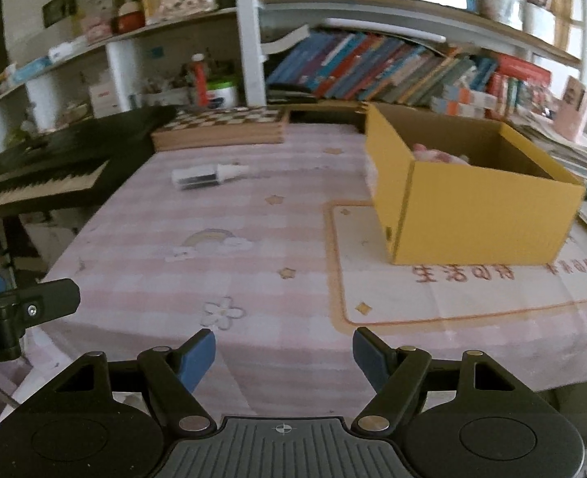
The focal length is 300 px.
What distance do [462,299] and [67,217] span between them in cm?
123.1

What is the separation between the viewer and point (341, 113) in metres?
0.69

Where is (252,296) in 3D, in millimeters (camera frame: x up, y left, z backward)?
(-52, 38, -274)

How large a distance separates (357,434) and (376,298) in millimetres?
226

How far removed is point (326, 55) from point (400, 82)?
19.7 cm

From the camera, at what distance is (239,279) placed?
0.29 m

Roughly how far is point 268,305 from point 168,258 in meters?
0.13

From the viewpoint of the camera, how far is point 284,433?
4.9cm

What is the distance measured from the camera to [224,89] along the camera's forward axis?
70.1 cm

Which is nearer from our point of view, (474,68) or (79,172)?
(79,172)

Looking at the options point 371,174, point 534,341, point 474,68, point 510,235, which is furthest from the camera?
point 474,68

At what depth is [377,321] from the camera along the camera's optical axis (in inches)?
9.72

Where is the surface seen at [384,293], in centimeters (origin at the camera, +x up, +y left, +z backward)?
(-5.0, -8.4, -27.0)

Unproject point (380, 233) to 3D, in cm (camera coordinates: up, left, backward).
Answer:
(0.7, -9.9, -34.1)

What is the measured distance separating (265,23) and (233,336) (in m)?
0.88

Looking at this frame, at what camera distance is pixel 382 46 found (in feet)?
2.05

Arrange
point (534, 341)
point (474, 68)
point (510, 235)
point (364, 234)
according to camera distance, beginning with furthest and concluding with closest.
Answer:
point (474, 68)
point (364, 234)
point (510, 235)
point (534, 341)

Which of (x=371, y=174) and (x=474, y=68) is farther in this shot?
(x=474, y=68)

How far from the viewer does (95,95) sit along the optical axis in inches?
28.45

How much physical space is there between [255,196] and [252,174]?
71 millimetres

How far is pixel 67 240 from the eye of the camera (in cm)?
100.6

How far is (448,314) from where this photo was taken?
0.25 metres

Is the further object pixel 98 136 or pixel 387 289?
pixel 98 136
